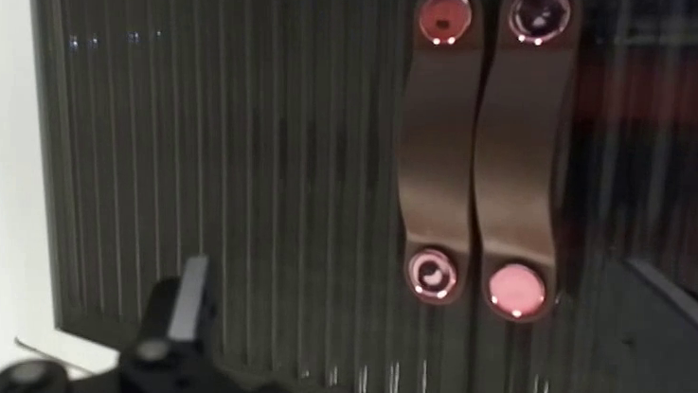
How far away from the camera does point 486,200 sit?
7.74 inches

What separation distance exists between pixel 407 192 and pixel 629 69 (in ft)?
0.226

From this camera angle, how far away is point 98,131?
28.4 cm

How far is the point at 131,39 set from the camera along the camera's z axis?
0.267 m

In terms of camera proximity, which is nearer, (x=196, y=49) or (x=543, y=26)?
(x=543, y=26)

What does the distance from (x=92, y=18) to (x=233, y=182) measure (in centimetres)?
9.3

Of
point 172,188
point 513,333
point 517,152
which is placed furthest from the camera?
point 172,188

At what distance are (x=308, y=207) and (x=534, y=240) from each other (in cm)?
8.2

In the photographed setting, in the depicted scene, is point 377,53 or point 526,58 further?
point 377,53

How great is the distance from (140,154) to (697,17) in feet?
0.644

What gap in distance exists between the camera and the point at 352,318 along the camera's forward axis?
0.806 ft

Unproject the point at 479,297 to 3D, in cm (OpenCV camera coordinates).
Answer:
(4.1, 3.2, 22.4)

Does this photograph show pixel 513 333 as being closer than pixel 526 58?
No

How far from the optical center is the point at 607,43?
0.201m

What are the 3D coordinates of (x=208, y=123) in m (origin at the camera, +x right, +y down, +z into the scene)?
(-0.053, -0.028, 0.258)

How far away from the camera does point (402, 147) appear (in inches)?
8.08

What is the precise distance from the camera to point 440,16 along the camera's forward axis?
203 millimetres

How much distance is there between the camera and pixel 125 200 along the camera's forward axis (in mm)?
284

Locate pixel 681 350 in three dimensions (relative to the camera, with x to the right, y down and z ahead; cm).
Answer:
(6.1, 2.9, 13.7)

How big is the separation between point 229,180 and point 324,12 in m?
0.072

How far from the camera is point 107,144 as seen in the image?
0.283 metres

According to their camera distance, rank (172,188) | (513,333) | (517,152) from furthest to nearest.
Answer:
(172,188)
(513,333)
(517,152)
